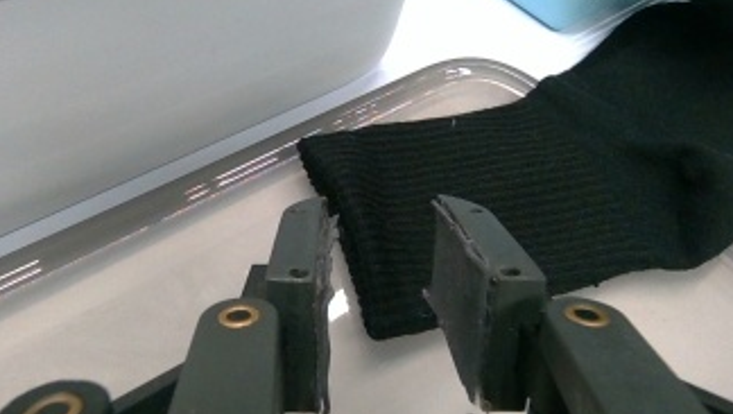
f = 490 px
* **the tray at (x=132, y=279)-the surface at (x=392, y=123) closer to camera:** the tray at (x=132, y=279)
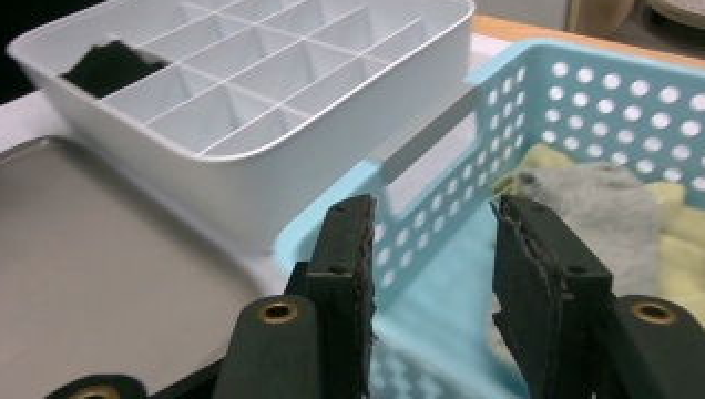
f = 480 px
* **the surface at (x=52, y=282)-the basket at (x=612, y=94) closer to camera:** the basket at (x=612, y=94)
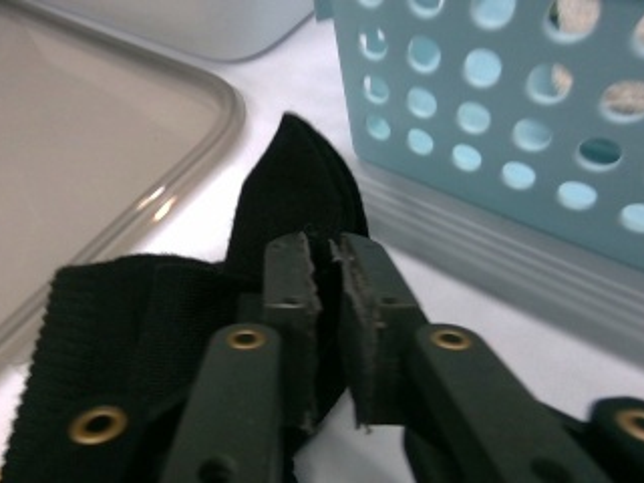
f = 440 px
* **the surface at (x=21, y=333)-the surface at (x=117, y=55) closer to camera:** the surface at (x=21, y=333)
